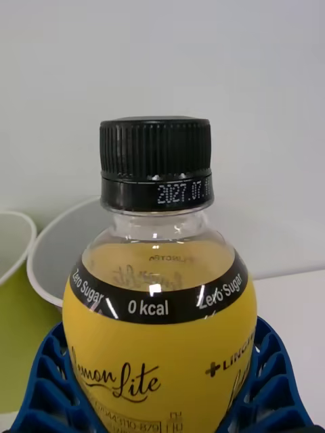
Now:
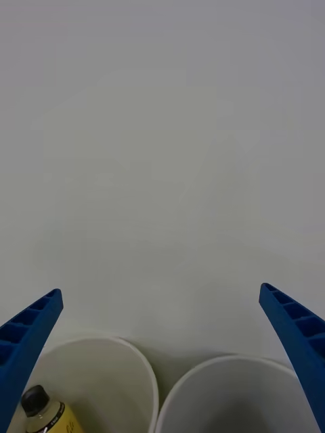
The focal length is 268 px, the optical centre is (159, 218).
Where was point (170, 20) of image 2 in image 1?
out of view
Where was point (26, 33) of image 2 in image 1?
out of view
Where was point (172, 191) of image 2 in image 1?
out of view
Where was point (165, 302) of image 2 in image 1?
[26, 146]
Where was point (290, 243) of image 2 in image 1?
[114, 44]
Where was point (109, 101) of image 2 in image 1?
out of view
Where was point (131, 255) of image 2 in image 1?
out of view
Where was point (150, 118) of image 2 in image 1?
out of view
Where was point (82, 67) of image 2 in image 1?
out of view
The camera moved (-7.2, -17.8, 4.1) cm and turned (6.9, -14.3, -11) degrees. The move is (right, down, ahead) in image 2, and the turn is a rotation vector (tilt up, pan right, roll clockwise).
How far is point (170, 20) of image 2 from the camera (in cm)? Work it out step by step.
In image 1: out of view, so can't triangulate
Depth ≈ 23.1 cm
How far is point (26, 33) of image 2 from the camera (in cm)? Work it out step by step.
In image 1: out of view, so can't triangulate
Depth ≈ 27.4 cm
